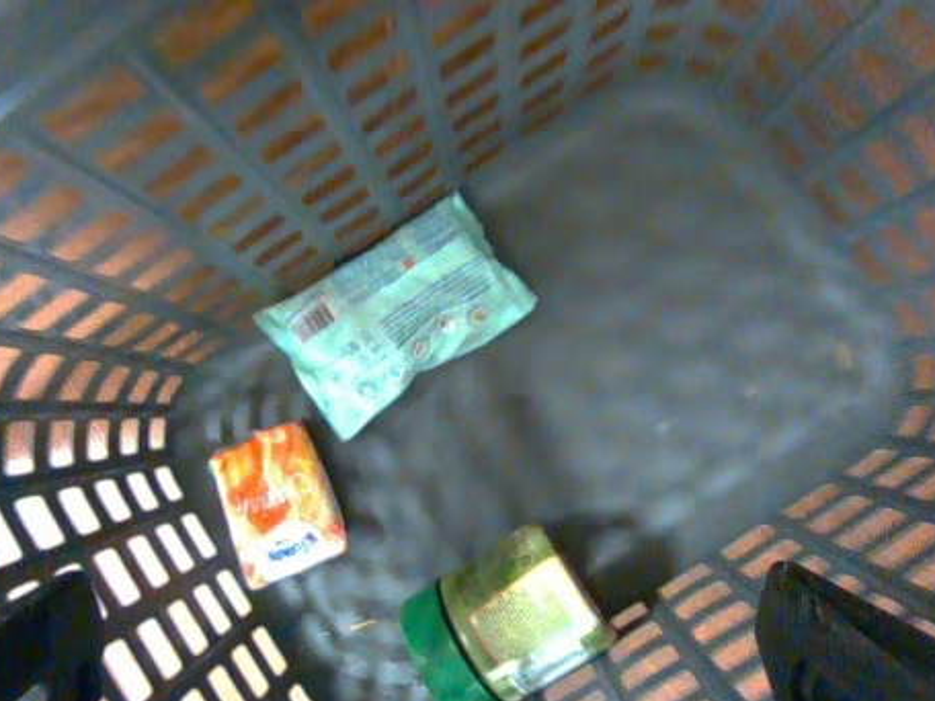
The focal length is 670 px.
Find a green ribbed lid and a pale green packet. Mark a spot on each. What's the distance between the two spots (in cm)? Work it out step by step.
Green ribbed lid: pixel (448, 677), depth: about 29.6 cm
Pale green packet: pixel (425, 298), depth: about 34.2 cm
Offset across the image: about 17.4 cm
Depth offset = 34.2 - 29.6 = 4.6 cm
Straight-line distance = sqrt(offset across the image^2 + depth offset^2) = sqrt(17.4^2 + 4.6^2) = 18.0 cm
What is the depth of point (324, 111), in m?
0.228
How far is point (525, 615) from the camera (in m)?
0.294
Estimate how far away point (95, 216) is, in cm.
21.0
